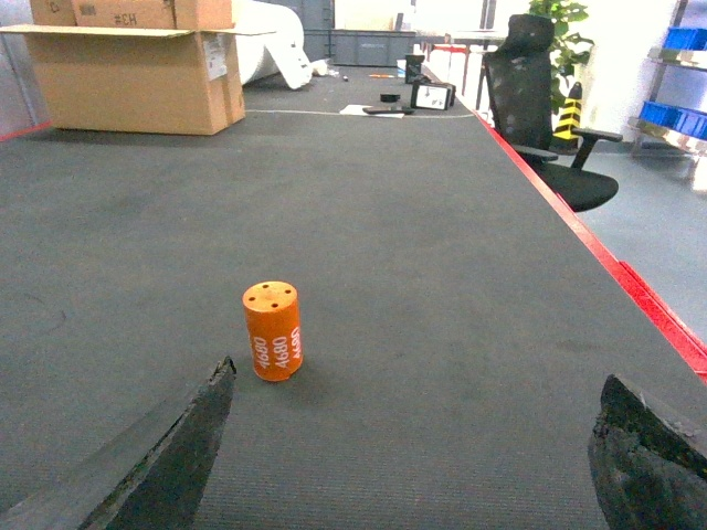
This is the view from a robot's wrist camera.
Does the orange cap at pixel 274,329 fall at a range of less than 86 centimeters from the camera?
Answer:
Yes.
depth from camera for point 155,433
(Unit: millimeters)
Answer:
75 millimeters.
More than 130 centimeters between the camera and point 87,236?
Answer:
No.
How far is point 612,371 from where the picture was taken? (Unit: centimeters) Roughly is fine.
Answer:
42 centimeters.
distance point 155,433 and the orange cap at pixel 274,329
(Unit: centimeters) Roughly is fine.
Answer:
29 centimeters.
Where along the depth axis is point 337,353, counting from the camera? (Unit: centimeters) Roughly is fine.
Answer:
43 centimeters.
